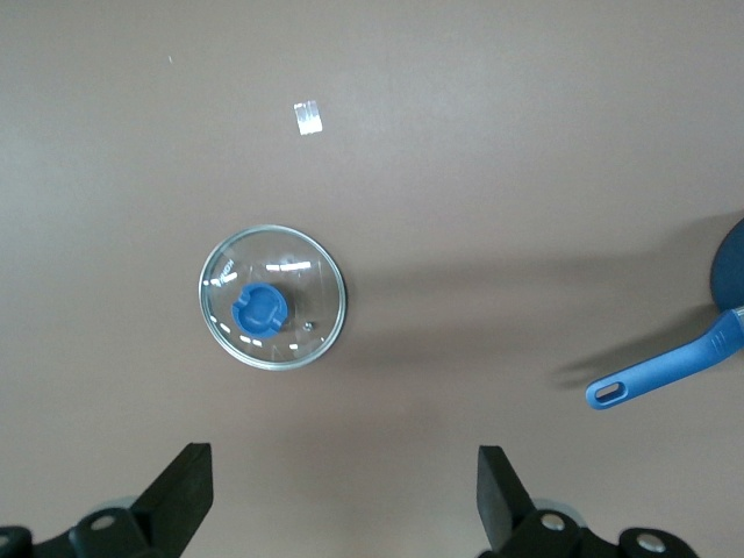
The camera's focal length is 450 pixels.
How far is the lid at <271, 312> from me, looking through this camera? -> Maybe 0.478 meters.
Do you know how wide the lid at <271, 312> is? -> Something like 0.172 meters.
